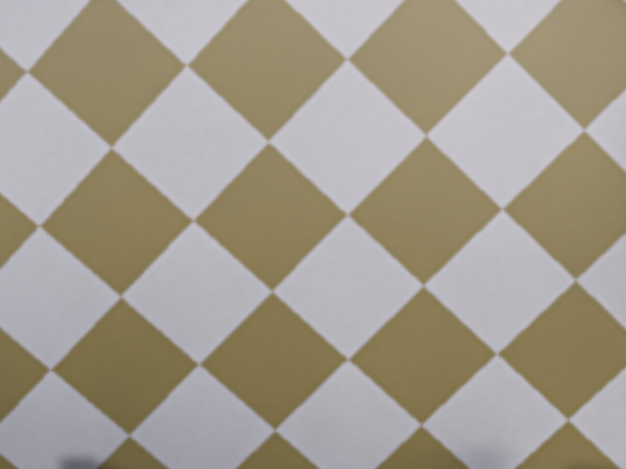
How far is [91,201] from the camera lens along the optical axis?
13.3cm

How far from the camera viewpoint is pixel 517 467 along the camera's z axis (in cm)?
15.0

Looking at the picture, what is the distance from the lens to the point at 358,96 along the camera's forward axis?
0.438 feet

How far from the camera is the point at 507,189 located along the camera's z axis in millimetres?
139

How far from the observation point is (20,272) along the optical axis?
5.30 inches

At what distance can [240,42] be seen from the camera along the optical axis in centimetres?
13.0

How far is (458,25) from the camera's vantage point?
133mm

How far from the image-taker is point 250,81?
0.431 feet
